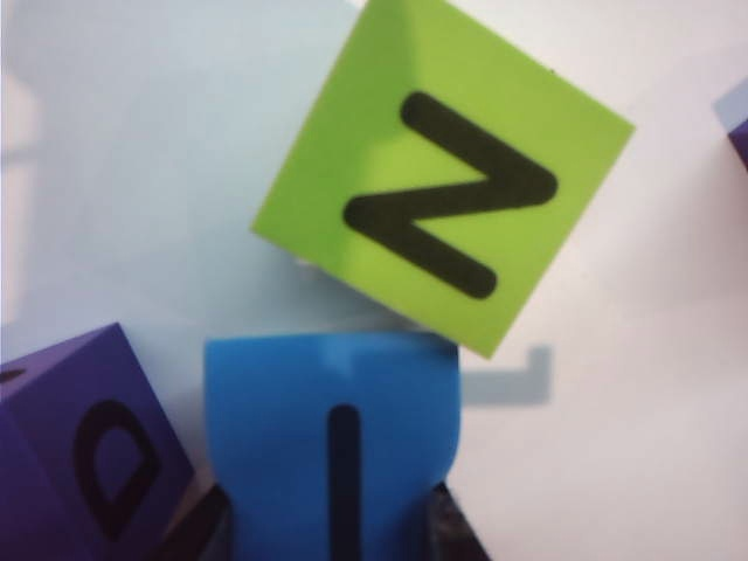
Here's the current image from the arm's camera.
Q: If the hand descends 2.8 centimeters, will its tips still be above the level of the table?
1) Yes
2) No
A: 1
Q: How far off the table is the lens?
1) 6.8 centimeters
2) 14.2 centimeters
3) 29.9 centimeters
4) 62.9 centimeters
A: 2
